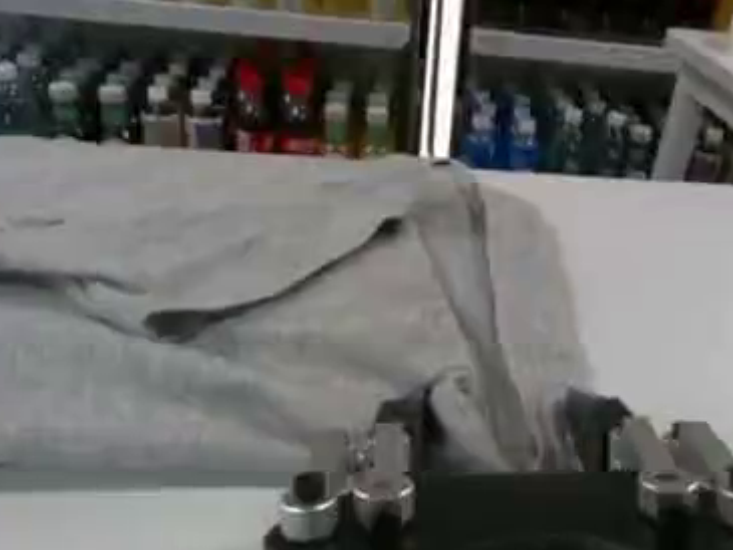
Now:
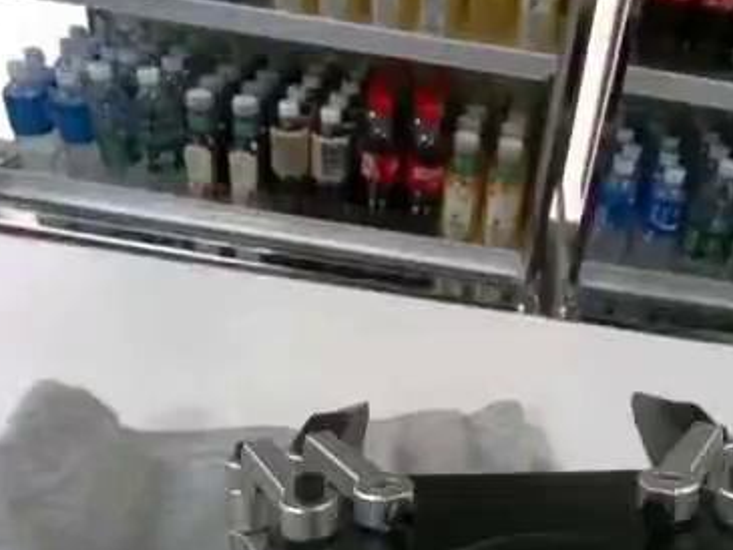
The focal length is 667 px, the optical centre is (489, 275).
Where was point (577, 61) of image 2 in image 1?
[426, 27]
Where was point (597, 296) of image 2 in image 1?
hidden
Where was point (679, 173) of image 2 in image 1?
[531, 124]
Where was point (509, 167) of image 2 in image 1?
[378, 132]
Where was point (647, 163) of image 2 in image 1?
[503, 118]
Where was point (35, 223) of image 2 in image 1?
out of view
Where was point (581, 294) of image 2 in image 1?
hidden
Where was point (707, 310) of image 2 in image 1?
hidden
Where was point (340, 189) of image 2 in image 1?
hidden
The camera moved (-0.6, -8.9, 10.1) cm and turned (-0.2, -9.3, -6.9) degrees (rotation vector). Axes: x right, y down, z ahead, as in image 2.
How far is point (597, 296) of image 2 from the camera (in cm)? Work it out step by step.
Same point in image 1: hidden, so can't triangulate
Estimated depth ≈ 107.0 cm
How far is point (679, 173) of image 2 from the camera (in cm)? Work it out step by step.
Same point in image 1: (531, 124)
Lens distortion: small
With the camera's turn undone = (531, 124) rotated by (0.2, 9.3, 6.9) degrees = (660, 131)
Disparity in y = 131 - 173 = -42 px
Pixels from centre = 131 - 275 = -144 px
Depth = (focal length · move down - pixels from centre · move ahead) / disparity = (667 · (-8.9) - (-144) · 10.1) / (-42) = (-5936.3 - (-1454.4)) / (-42) = -4481.9 / (-42) = 106.7 cm
